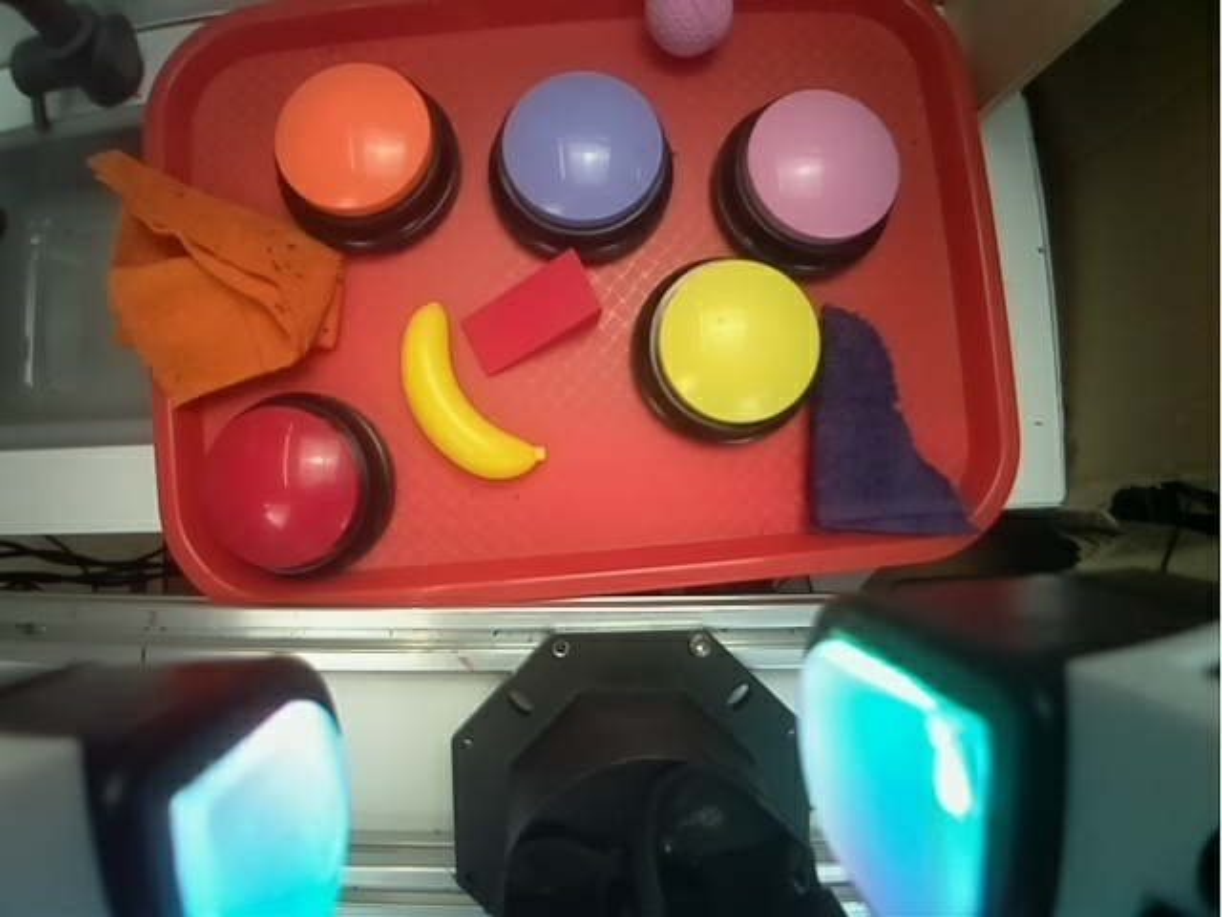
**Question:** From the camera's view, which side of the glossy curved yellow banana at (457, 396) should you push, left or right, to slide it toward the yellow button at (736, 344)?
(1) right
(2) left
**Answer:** (2)

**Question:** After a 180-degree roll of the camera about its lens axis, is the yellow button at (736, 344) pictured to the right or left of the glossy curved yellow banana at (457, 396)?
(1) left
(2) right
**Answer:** (1)

